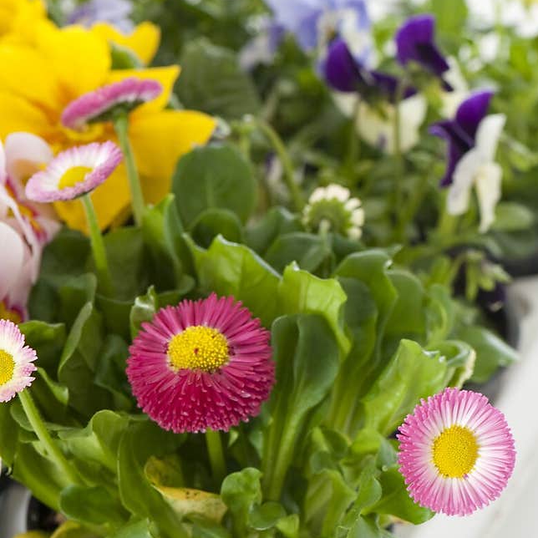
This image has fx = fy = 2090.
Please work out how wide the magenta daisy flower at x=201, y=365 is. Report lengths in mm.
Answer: Close to 44 mm.
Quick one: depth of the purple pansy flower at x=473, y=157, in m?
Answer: Depth: 0.793 m.
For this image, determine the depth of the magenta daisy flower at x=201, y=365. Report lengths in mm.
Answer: It's 633 mm away.
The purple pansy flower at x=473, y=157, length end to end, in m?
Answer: 0.052 m.
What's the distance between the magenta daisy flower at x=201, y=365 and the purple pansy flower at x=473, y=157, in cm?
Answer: Roughly 20.1 cm in a straight line.
